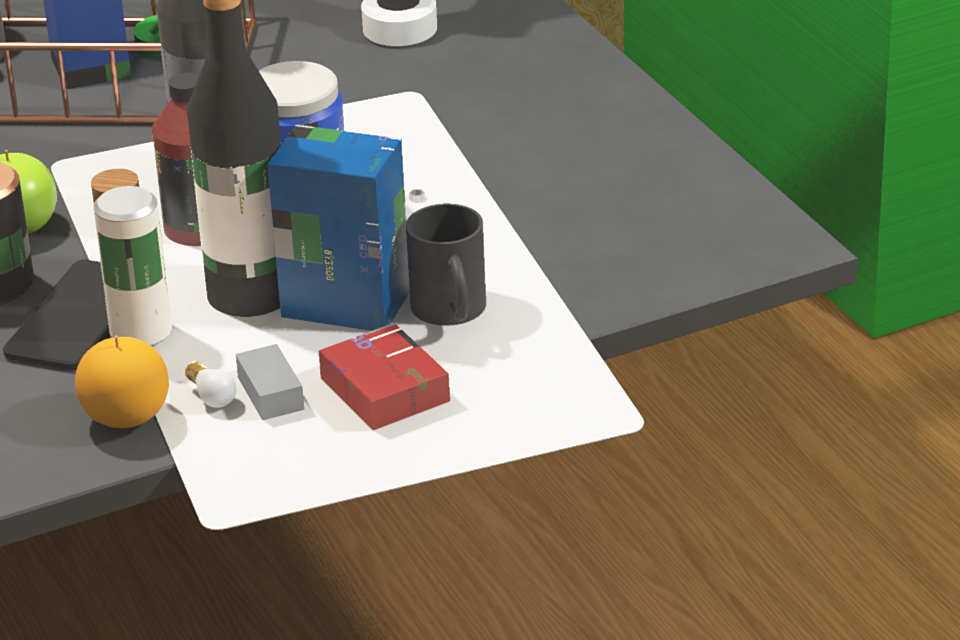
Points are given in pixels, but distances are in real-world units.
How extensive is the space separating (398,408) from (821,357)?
122.2cm

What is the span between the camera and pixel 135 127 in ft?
8.653

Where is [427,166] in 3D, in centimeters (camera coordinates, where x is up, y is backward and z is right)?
(14.4, -255.5, -4.9)

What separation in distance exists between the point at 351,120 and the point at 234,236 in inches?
13.99

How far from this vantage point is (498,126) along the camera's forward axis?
8.579 ft

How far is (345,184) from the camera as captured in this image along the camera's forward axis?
2.252 m

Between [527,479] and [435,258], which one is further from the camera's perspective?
[527,479]

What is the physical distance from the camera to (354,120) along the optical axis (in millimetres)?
2632

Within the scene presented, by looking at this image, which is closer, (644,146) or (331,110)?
(331,110)

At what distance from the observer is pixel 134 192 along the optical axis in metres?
2.273

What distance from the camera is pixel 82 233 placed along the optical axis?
2477 mm

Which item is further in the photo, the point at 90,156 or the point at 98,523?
the point at 98,523

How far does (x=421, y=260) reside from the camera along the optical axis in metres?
2.303

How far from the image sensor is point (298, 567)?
3.031 metres

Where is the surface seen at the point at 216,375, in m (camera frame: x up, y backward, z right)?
(-0.045, -2.228, -0.215)

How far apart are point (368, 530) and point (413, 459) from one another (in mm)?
918

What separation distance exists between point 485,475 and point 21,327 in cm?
93.0
